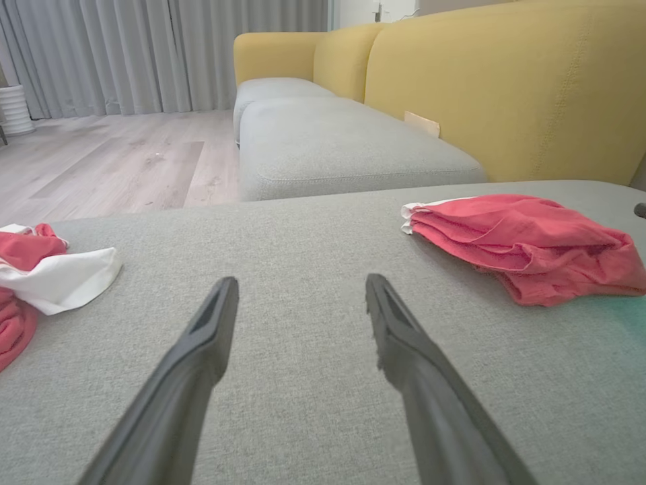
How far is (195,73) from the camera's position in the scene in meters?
3.34

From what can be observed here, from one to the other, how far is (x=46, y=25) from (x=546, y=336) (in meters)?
4.31

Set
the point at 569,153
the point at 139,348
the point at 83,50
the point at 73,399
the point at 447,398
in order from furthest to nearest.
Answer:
the point at 83,50 > the point at 569,153 > the point at 139,348 > the point at 73,399 > the point at 447,398

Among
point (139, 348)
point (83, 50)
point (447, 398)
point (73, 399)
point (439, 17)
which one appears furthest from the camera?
point (83, 50)

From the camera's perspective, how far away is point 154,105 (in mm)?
3361

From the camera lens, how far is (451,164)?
30.19 inches

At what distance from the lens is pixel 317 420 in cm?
19.3

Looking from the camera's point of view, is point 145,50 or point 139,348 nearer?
point 139,348

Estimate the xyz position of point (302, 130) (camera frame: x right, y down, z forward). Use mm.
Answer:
(-57, -308, 913)

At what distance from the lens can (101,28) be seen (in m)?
2.96

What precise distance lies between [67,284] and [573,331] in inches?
16.14

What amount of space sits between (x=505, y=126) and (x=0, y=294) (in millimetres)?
918

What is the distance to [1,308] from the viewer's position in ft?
0.72

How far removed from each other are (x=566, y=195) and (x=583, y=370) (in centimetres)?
36.7

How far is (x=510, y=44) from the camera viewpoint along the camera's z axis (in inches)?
30.04

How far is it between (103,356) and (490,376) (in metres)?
0.27

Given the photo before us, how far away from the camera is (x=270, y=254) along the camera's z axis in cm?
33.2

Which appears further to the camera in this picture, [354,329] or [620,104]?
[620,104]

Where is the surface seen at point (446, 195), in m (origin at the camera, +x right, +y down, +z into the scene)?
(0.178, -0.067, 0.490)

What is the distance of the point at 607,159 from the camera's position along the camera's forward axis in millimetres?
732

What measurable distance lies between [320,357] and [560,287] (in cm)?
20.2

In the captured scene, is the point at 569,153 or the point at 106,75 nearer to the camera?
the point at 569,153

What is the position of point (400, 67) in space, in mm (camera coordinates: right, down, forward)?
(292, -660, 1279)
